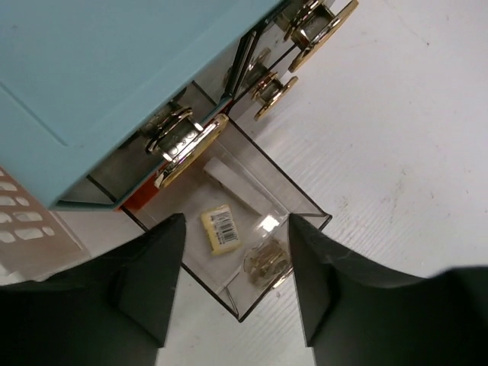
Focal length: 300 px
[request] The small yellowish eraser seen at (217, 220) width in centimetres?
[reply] 2.2 cm
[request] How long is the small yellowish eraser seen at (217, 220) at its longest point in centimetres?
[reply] 3.4 cm
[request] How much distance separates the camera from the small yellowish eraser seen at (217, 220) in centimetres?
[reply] 22.4 cm
